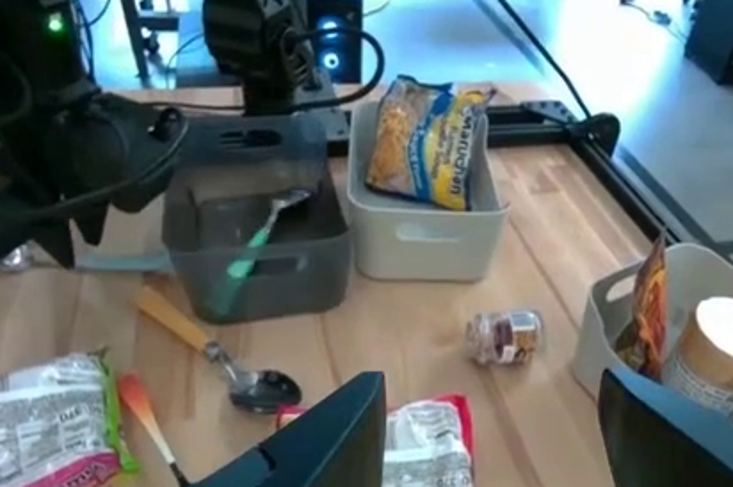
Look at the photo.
Query: If the arm picks up the small jar @ (502, 333) and sets it down on the white-lidded jar @ (732, 349), is its sideways motion in the image leftward?
Result: No
Query: Would a robot be mistaken if it reported that the white-lidded jar @ (732, 349) appears right of the small jar @ (502, 333) in the camera image?
Result: No
